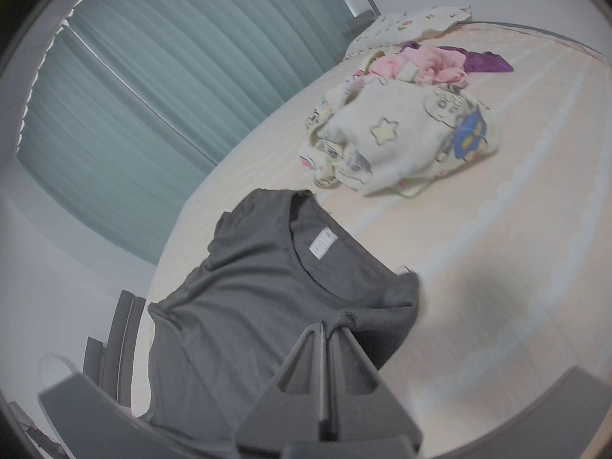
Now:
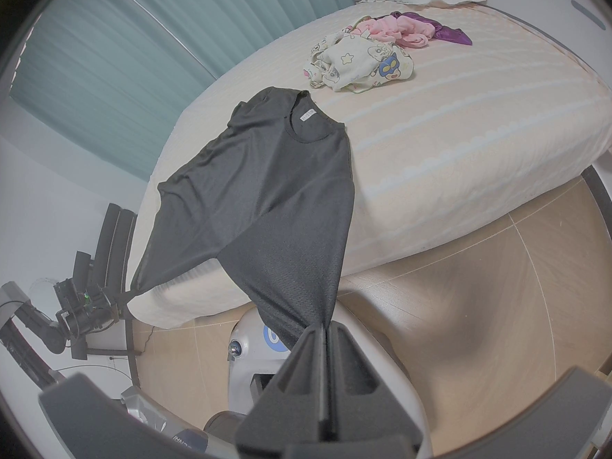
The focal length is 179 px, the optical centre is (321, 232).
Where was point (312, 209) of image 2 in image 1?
out of view
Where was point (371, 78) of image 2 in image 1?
[438, 165]
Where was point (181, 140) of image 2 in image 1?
[176, 246]
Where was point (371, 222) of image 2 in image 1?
out of view
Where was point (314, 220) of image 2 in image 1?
out of view
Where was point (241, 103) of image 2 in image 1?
[225, 214]
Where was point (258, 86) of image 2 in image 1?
[247, 183]
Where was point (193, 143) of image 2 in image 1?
[182, 259]
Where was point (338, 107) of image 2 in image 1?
[382, 241]
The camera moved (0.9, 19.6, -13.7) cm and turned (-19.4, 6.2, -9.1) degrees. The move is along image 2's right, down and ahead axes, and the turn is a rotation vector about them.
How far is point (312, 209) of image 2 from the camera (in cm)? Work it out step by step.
In image 1: out of view, so can't triangulate
Depth ≈ 21.4 cm
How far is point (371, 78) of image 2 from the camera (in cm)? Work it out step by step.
In image 1: (438, 165)
Lens distortion: too large to triangulate
Depth ≈ 25.9 cm
